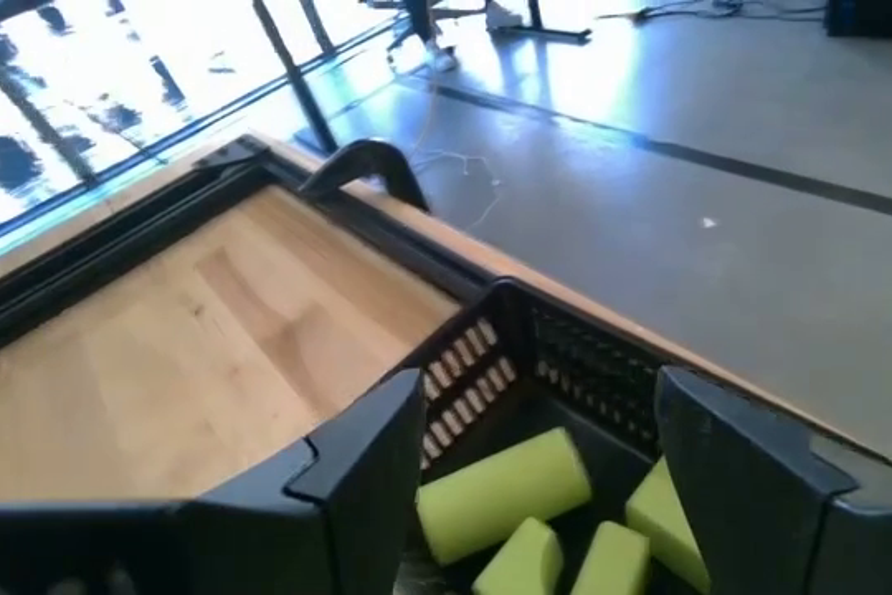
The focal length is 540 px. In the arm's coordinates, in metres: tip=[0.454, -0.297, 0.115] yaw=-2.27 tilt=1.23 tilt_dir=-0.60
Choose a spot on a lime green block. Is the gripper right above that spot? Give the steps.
Lime green block: pixel (615, 567)
Going straight down, the gripper lands at: (603, 564)
Offset right in the picture ≈ 0.003 m
Offset up in the picture ≈ -0.002 m
Picture right, in the arm's axes = (cos(yaw), sin(yaw)) = (cos(-2.27), sin(-2.27)) = (-0.644, -0.765)
Picture up, in the arm's axes = (-sin(yaw), cos(yaw)) = (0.765, -0.644)
Move = offset right × picture right + offset up × picture up = 0.003 × (-0.644, -0.765) + (-0.002) × (0.765, -0.644) = (-0.003, -0.001) m
New position = tip + move = (0.454, -0.297) + (-0.003, -0.001) = (0.451, -0.298) m
Distance to move = √((-0.003)² + (-0.001)²) = 0.003 m
Lined up (within 0.02 m)? 0.003 < 0.02, so yes
